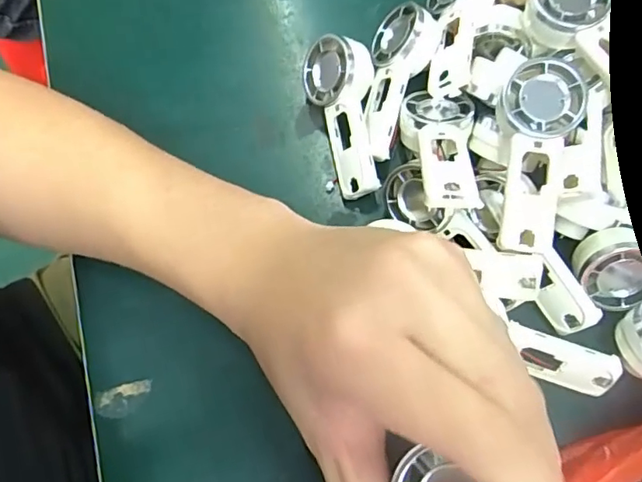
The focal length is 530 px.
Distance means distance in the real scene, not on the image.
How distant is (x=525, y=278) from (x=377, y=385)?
142 mm

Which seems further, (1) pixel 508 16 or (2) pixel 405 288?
(1) pixel 508 16

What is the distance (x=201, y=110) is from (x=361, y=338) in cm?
23.3

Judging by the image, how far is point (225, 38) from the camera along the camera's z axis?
1.148ft

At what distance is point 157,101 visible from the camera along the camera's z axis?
333 millimetres

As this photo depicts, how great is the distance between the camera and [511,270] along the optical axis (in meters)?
0.258

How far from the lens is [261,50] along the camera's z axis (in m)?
0.344

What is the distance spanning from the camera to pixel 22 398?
0.368 meters

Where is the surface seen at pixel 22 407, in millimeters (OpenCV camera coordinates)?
(-204, 114, 366)

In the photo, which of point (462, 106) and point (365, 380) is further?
point (462, 106)

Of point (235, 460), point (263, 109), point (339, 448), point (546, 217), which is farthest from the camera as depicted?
point (263, 109)

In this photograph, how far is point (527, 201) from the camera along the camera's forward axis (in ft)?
0.832

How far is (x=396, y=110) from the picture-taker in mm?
301

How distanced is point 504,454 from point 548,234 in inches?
5.69

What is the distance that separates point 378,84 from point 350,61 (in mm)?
25

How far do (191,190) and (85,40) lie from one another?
0.640 feet

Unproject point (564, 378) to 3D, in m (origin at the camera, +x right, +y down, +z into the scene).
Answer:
(0.120, 0.068, 0.263)

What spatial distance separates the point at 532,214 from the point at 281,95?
16.7cm

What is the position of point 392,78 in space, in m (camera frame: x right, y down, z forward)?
(0.040, -0.092, 0.304)

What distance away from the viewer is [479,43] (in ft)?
1.003

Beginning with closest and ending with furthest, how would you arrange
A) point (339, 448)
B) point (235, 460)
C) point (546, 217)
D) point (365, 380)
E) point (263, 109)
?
point (365, 380) → point (339, 448) → point (546, 217) → point (235, 460) → point (263, 109)

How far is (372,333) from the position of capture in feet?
0.460

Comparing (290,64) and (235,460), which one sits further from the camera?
(290,64)
